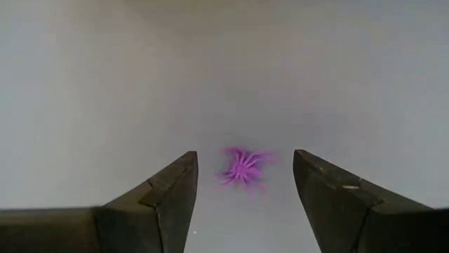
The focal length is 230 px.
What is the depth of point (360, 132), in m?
0.12
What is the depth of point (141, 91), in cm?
12.3
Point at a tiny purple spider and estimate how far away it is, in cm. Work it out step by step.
Position in the image: (243, 171)
Edge pixels: (242, 183), (247, 151)
Span in the image = √((247 - 242)² + (183 - 151)²) = 32 px
Actual span ≈ 1.8 cm
Depth = focal length · actual span / span in the image = 230 · 1.8 / 32 = 12.9 cm
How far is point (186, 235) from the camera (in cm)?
8.6
